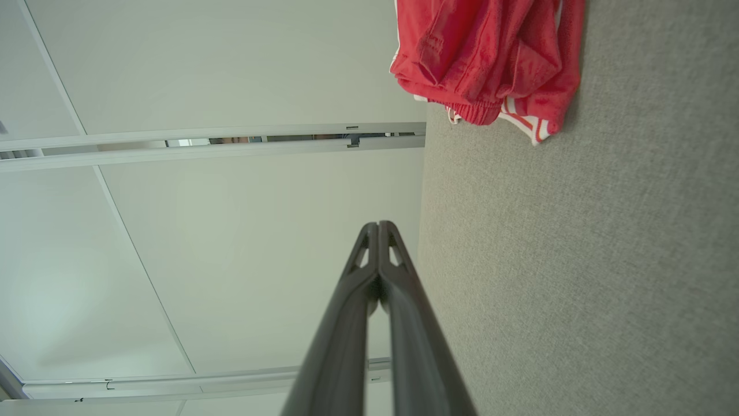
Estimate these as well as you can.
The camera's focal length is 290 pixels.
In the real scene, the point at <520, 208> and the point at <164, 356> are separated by 147.6 cm, point to point.
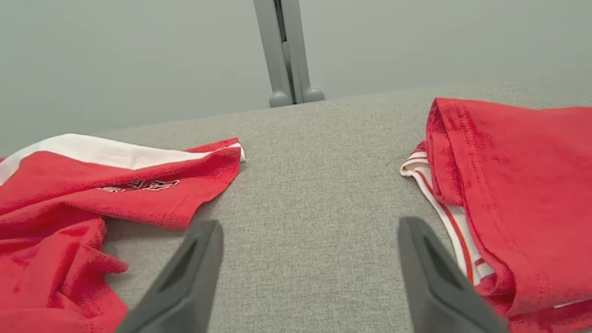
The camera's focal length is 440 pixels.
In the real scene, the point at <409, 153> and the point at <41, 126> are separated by 84.7 cm, point to point.
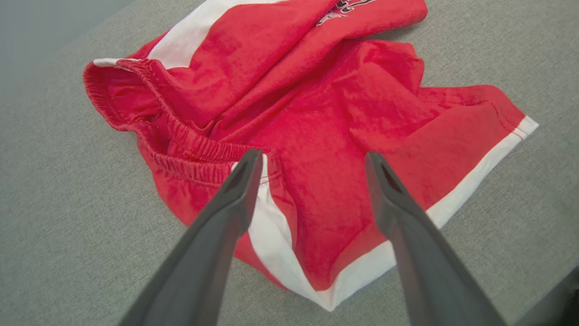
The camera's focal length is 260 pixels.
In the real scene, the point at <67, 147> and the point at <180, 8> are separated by 18.3 cm, point to point.
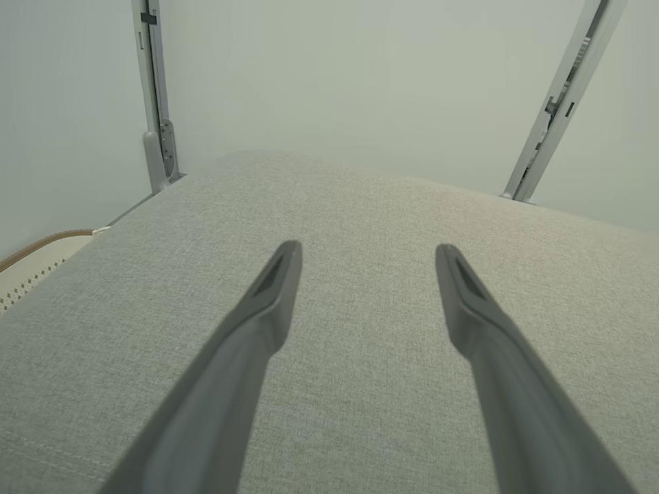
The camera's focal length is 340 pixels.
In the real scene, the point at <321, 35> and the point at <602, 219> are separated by 88.3 cm, point to point.
